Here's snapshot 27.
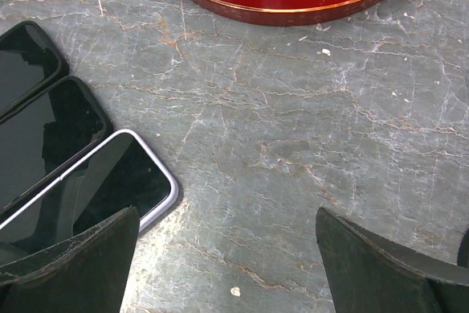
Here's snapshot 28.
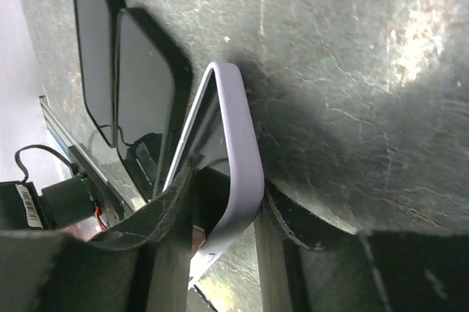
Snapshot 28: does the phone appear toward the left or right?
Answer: Left
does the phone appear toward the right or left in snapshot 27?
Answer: Left
